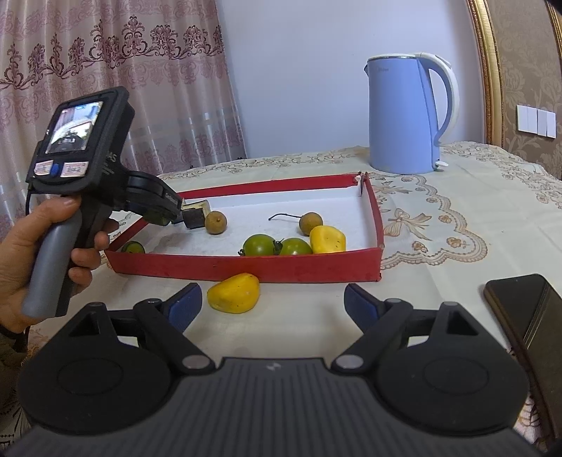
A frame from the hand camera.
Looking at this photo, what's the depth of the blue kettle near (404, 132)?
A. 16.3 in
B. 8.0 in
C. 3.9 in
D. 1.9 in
A. 16.3 in
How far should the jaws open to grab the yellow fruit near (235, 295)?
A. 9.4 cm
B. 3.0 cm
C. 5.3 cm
B. 3.0 cm
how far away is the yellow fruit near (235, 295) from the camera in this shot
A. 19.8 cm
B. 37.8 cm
A. 19.8 cm
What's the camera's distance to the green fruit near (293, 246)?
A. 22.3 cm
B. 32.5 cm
A. 22.3 cm
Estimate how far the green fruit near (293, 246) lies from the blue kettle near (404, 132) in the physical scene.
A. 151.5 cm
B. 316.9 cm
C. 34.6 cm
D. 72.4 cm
C. 34.6 cm
